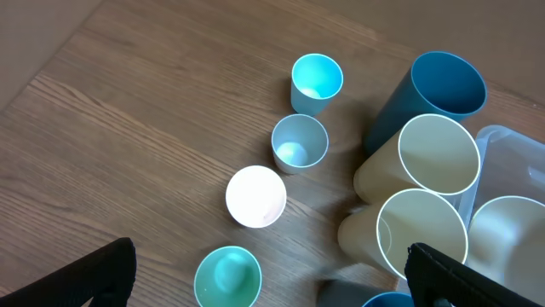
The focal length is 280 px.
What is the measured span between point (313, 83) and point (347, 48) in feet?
0.424

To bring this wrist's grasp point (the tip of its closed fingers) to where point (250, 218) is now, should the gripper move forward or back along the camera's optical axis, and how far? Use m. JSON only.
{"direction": "forward", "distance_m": 0.245}

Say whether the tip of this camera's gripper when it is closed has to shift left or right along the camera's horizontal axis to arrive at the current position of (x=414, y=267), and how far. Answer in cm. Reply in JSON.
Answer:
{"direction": "right", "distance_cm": 4.8}

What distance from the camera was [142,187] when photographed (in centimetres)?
41.9

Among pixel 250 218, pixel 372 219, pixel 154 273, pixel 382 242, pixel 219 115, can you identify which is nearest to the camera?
pixel 372 219

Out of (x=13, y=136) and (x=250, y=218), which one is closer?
(x=250, y=218)

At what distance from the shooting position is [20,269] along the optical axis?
1.228 feet

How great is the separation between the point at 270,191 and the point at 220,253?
102 mm

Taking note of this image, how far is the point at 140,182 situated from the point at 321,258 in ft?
0.975

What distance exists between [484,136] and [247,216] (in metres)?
0.309

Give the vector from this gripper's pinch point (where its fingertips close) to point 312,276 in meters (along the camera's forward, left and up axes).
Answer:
(0.304, -0.056, -0.143)

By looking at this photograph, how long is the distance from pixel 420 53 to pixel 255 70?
323 millimetres

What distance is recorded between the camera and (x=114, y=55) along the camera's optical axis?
48.4cm

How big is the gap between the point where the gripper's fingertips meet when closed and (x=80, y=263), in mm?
55

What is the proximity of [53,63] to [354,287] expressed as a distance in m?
0.586

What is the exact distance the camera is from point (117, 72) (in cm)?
47.4

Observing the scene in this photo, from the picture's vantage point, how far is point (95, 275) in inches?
2.92

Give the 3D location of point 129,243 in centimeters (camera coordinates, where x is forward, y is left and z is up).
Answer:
(9.2, 4.9, -3.0)

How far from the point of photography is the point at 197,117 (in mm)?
461

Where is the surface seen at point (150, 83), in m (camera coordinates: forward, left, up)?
(0.472, 0.212, 0.121)

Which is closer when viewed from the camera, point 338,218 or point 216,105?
point 338,218

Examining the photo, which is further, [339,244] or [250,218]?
[339,244]

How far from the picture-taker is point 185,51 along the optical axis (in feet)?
1.631

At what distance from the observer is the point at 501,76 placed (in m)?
0.532

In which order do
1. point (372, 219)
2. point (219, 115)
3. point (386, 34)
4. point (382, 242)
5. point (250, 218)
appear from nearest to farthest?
point (372, 219) < point (250, 218) < point (382, 242) < point (219, 115) < point (386, 34)

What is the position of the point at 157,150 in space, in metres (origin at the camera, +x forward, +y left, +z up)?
(0.438, 0.184, 0.006)

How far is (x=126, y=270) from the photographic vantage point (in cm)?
9.0
